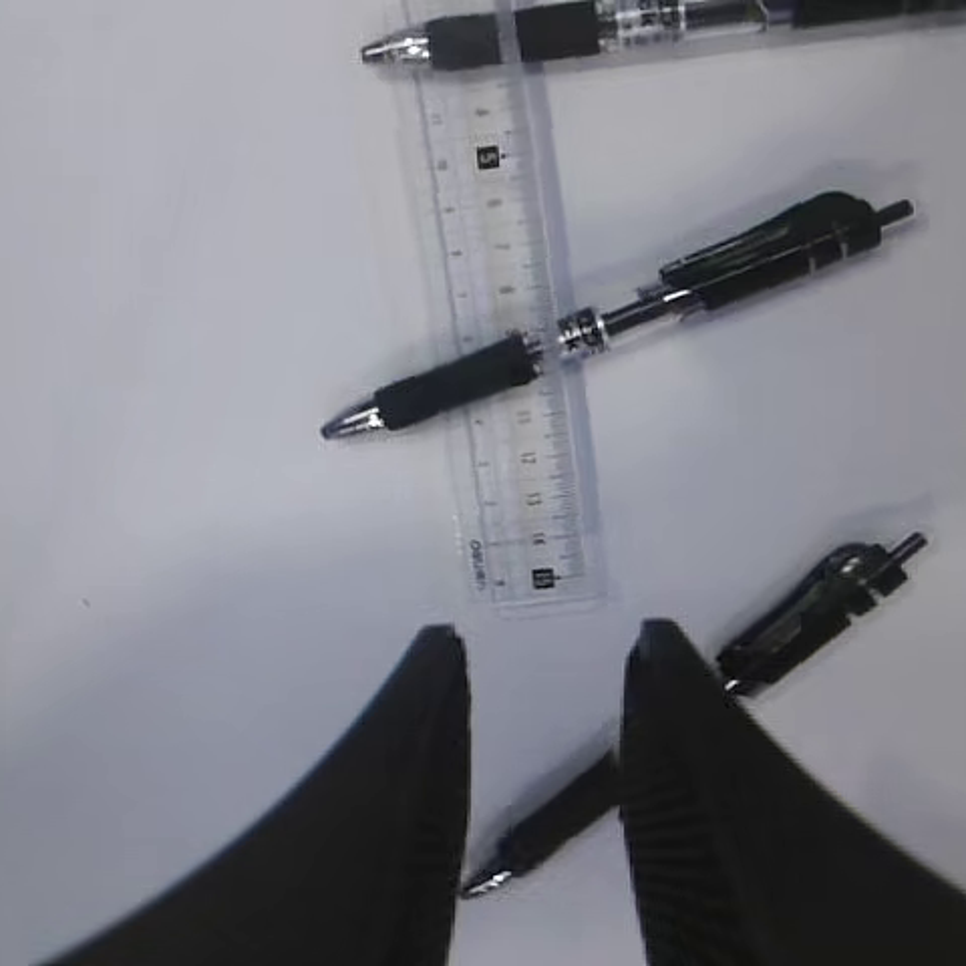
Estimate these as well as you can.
If a vertical line swept across the image from right to left, which would it hit last: the ruler located at [488, 200] or the pen located at [858, 574]? the ruler
After rotating the image 180 degrees, would the ruler located at [488, 200] be shown higher than the pen located at [858, 574]? no
Reading the photo left to right like a line of English text, do you come to the pen located at [858, 574] before or after the photo's centre? after
If y grows downward from the top of the photo, does the pen located at [858, 574] have a smaller y than the ruler located at [488, 200]? no
